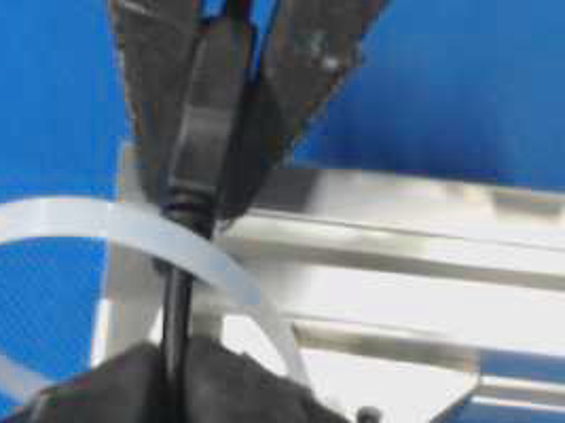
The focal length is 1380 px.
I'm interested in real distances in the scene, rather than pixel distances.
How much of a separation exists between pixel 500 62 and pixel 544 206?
0.214 ft

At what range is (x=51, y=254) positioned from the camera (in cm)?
23.7

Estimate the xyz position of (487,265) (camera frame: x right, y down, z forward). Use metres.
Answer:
(0.031, 0.008, 0.209)

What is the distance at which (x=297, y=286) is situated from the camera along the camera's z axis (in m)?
0.203

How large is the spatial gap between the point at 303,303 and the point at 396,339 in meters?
0.015

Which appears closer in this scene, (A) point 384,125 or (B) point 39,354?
(B) point 39,354

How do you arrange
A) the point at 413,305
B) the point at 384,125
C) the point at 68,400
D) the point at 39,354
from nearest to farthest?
the point at 68,400, the point at 413,305, the point at 39,354, the point at 384,125

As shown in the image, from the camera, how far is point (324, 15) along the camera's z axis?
14.9cm

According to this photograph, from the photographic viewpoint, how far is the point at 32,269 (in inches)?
9.27

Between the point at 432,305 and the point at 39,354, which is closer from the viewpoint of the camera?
the point at 432,305

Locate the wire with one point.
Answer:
(178, 316)

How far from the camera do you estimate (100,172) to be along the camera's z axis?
9.77 inches

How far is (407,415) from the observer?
7.84 inches

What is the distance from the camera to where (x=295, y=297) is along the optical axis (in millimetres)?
202

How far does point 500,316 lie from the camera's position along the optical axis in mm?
205

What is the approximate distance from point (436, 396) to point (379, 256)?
0.075ft

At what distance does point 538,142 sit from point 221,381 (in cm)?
14.6

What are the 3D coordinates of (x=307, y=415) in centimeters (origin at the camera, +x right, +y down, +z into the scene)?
(0.2, 1.8, 11.8)
